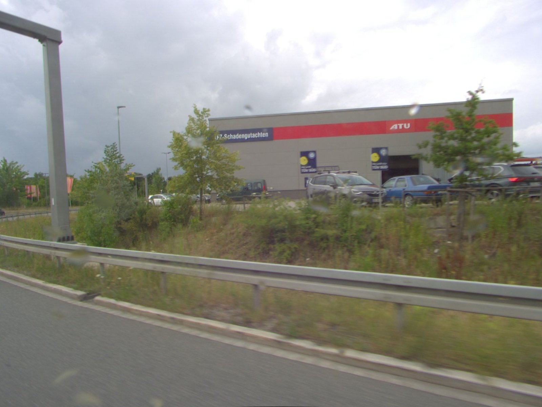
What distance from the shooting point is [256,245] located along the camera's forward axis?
37.6ft

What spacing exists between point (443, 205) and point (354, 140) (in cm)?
1612

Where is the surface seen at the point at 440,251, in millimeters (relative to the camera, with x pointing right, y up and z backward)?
(5180, -1416, -10029)

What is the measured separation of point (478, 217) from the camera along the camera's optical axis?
10932mm

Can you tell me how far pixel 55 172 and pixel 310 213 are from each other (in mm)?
8520

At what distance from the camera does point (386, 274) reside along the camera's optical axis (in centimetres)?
959

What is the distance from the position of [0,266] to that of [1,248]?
11.1 feet

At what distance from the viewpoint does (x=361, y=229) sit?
423 inches

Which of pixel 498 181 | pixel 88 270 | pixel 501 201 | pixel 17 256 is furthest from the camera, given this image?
pixel 498 181

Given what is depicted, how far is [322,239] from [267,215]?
2.05 meters

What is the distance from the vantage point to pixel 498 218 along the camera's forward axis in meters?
10.2

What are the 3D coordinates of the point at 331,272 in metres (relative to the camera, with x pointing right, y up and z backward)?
(1.81, -1.97, -9.86)

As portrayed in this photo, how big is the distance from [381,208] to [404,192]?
1.00 m

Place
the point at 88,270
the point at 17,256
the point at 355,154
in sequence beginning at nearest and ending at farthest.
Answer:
the point at 88,270 < the point at 17,256 < the point at 355,154

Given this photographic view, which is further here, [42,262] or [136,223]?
[136,223]

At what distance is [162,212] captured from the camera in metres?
17.5

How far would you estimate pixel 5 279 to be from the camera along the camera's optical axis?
307 inches

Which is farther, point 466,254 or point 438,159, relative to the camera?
point 438,159

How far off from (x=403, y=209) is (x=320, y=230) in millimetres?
3573

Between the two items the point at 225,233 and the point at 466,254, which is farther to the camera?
the point at 225,233

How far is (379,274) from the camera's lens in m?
9.63

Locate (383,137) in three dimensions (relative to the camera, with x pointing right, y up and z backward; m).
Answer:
(9.07, 5.07, -26.67)

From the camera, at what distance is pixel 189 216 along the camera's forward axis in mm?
17476
